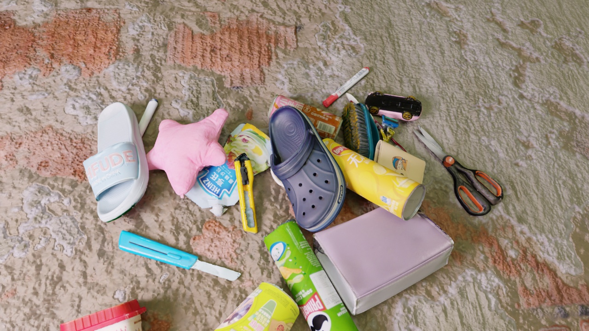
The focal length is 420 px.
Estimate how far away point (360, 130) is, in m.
0.841
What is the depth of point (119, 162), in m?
0.732
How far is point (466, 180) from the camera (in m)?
0.857
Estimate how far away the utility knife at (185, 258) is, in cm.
74.4
